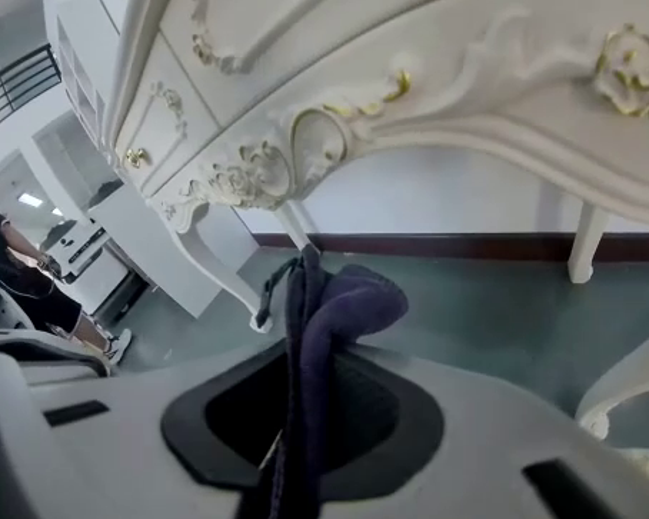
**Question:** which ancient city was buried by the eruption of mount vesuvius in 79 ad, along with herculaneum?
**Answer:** pompeii

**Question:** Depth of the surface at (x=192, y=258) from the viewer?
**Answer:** 54.3 cm

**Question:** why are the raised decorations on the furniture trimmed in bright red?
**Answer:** they aren't red, the trim on the carvings is gold.

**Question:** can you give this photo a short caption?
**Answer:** dark purple fabric near an ornate white table

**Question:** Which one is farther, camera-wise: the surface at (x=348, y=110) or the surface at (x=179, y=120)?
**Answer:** the surface at (x=179, y=120)

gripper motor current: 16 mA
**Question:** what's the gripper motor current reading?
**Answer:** 16 mA

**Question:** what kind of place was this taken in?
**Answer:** it's an indoor room with a smooth greenish floor and white walls.

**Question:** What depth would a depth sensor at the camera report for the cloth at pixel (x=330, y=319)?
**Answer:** 9.5 cm

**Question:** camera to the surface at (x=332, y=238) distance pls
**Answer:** 91.3 cm

